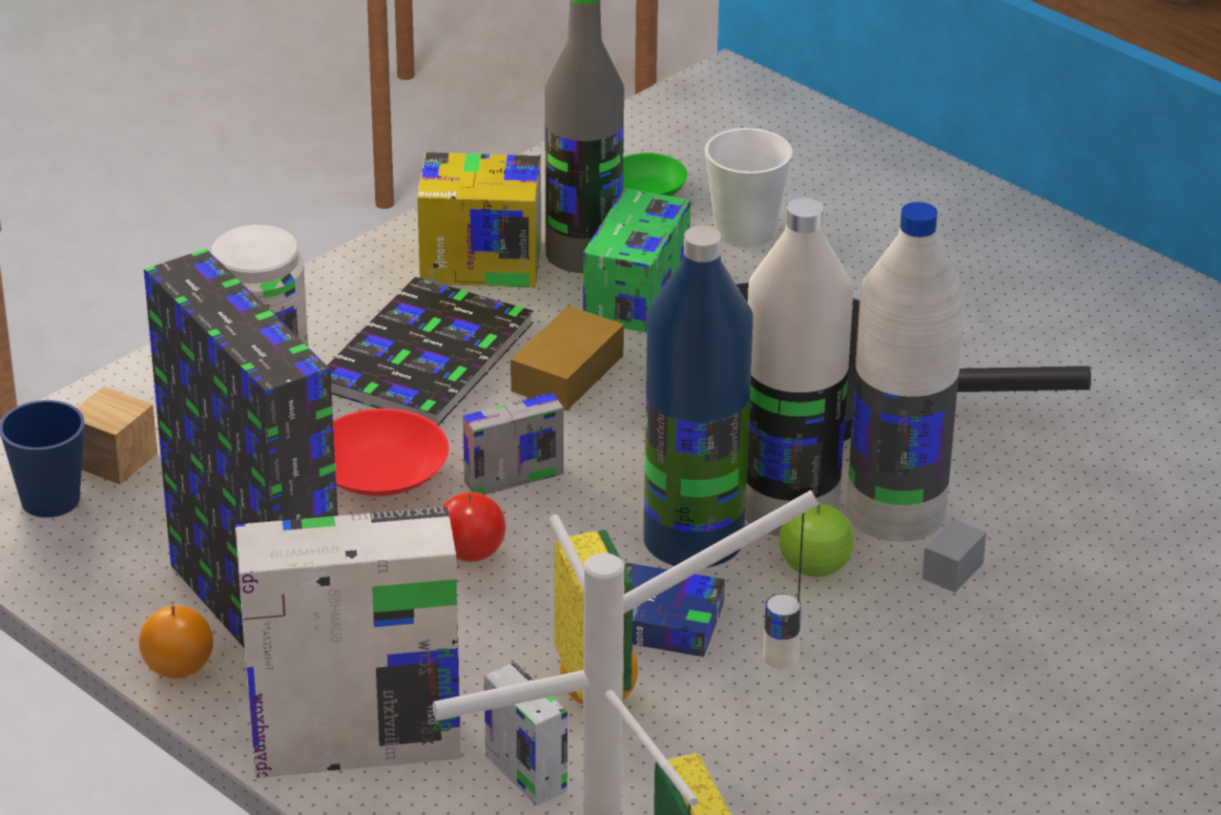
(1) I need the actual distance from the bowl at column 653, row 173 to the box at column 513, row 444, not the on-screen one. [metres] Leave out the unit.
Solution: 0.54
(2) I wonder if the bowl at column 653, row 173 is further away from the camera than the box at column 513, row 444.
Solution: yes
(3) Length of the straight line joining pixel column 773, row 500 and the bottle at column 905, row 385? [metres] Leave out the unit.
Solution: 0.17
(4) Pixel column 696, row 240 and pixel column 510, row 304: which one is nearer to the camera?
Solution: pixel column 696, row 240
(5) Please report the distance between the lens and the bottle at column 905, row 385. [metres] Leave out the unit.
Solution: 2.67
